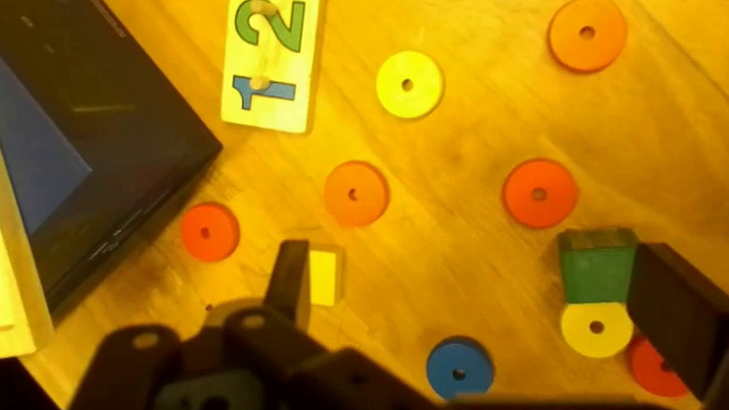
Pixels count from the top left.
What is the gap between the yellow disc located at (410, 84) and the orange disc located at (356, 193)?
33 millimetres
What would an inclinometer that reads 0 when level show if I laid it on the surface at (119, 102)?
89°
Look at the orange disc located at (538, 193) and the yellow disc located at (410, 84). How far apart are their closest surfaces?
55 millimetres
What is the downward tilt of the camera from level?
72°
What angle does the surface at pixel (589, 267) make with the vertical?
89°
